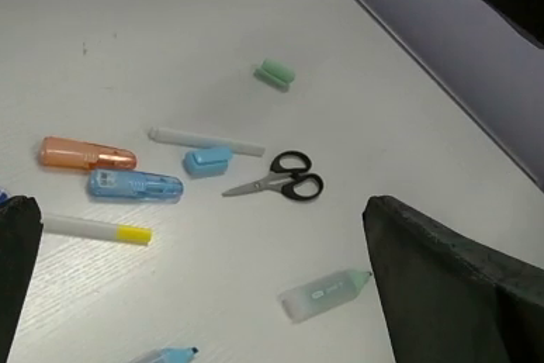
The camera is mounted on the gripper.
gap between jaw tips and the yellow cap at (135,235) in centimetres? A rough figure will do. About 33cm.
